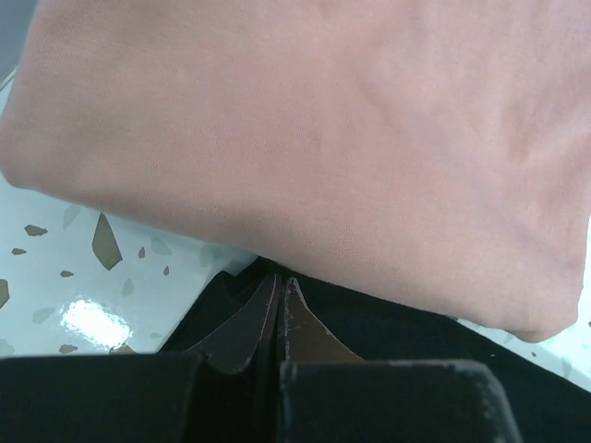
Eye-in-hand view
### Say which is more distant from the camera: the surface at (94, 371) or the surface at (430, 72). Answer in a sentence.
The surface at (430, 72), it's more distant.

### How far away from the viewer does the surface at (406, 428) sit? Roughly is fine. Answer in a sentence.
It's roughly 3 cm from the lens.

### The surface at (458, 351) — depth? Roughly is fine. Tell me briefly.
Around 24 cm.

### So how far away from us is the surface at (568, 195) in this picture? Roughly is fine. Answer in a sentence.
The depth is 17 cm.

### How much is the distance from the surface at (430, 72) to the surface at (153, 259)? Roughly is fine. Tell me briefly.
About 18 cm apart.

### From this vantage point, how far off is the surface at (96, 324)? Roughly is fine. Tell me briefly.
Looks like 20 cm.

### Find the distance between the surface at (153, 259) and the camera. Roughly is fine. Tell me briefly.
Maybe 21 cm.

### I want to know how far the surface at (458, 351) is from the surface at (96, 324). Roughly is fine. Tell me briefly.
~23 cm

